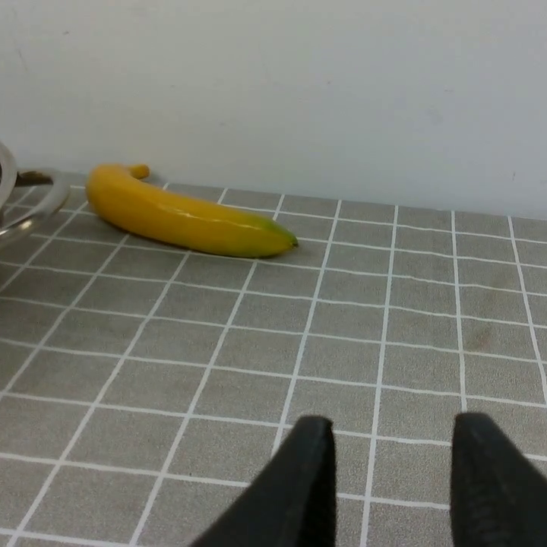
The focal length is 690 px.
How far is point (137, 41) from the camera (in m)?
0.54
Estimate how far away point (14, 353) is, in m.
0.39
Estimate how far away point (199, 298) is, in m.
0.45
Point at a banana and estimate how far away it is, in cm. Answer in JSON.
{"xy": [191, 222], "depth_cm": 48.7}
